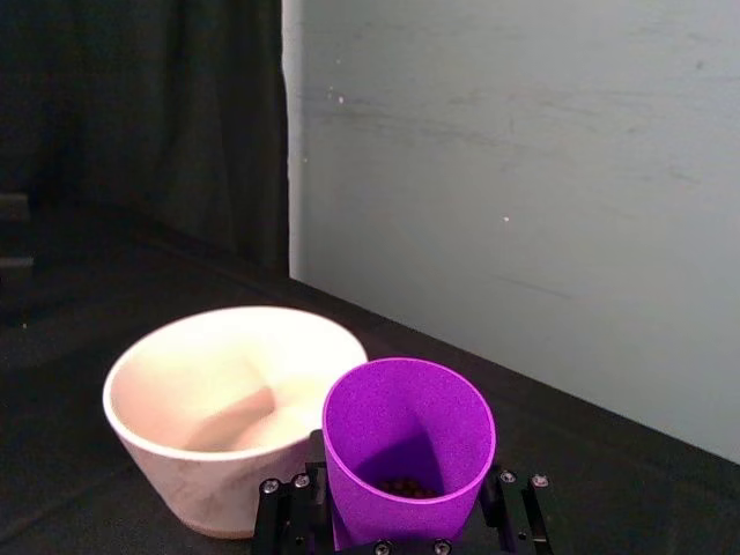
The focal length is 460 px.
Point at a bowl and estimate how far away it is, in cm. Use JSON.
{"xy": [198, 457], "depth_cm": 17.6}
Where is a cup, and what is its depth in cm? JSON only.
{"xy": [407, 434], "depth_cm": 15.9}
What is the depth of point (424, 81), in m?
0.687
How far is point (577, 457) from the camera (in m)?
0.293
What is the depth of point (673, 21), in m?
0.489
